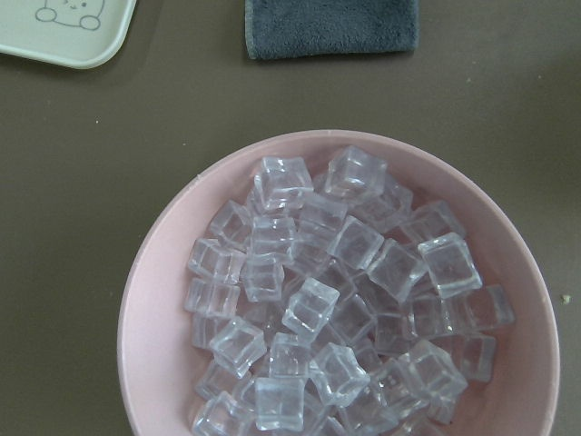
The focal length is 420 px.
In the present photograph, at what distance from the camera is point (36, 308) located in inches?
12.54

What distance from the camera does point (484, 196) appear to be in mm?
189

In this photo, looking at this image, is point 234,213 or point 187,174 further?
point 187,174

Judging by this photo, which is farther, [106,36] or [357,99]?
[106,36]

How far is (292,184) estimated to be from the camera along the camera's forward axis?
223 millimetres

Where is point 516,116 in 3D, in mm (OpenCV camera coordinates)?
(154, -68, 286)

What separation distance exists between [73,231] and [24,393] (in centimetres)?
12.6

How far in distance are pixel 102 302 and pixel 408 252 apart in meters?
0.23

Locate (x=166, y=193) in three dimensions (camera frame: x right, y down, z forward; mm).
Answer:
(-94, -17, 315)

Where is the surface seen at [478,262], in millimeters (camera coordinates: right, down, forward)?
(95, 23, 213)

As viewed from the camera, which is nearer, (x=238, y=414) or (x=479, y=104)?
(x=238, y=414)

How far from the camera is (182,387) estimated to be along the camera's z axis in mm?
234

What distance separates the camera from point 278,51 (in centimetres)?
30.4

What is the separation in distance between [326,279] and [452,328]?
0.229 feet

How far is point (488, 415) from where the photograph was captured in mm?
212

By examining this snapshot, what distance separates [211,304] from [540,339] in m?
0.17

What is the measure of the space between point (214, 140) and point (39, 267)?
167 millimetres

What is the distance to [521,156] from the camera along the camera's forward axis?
0.928 feet

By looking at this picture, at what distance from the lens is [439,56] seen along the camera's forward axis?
29.8 centimetres

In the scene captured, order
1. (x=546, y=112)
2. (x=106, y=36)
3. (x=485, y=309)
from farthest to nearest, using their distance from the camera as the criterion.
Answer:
(x=106, y=36) → (x=546, y=112) → (x=485, y=309)

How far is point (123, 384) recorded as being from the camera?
0.20 meters

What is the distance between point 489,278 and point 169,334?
171 millimetres

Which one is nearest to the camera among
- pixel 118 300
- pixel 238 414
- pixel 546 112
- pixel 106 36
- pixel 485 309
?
pixel 485 309
